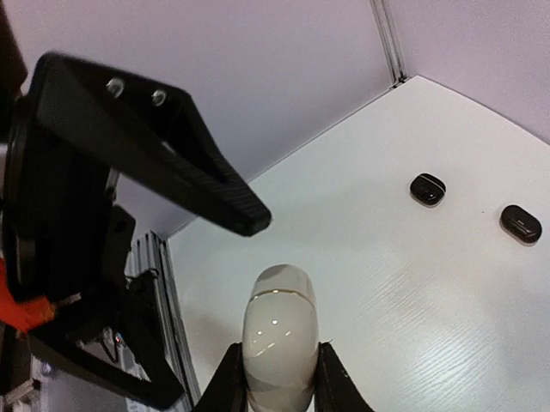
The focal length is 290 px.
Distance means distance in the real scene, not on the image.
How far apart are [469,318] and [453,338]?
33mm

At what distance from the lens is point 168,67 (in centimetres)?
47.2

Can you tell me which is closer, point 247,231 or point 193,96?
point 247,231

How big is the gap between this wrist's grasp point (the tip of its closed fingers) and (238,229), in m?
0.052

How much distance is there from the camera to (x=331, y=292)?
1.282ft

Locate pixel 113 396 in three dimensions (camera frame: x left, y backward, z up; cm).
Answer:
(31.2, -41.7, -36.5)

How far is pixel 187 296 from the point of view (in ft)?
1.631

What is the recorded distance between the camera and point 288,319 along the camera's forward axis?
75mm

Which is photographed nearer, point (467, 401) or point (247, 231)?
point (247, 231)

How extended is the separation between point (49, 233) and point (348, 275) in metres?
0.367

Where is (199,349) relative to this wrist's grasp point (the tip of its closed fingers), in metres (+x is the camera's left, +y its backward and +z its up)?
(0.123, -0.324, -0.177)

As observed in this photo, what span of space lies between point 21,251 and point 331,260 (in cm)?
38.4

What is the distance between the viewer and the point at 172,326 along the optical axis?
1.526ft

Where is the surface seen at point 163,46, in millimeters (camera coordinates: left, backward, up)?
(201, -446, 284)

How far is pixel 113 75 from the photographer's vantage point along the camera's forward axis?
0.262 feet

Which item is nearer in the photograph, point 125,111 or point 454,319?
point 125,111

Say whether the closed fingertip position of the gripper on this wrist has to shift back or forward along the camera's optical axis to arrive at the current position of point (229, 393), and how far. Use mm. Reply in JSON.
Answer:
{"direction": "back", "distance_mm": 30}

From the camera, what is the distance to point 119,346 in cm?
48.5

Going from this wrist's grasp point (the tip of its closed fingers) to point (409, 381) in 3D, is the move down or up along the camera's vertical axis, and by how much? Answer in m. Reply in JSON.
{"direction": "down", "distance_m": 0.151}

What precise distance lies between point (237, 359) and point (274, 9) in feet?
1.900

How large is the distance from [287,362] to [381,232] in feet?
1.230

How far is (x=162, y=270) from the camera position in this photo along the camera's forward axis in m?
0.565

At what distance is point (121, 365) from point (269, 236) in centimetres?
38.9

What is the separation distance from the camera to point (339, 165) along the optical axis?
53.1 cm

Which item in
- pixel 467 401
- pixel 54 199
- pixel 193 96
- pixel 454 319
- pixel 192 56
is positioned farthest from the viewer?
pixel 193 96

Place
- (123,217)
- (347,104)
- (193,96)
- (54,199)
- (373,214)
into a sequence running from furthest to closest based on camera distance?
(347,104) → (193,96) → (373,214) → (123,217) → (54,199)

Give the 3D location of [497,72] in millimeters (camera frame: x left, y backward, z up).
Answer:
(-389, -377, 234)
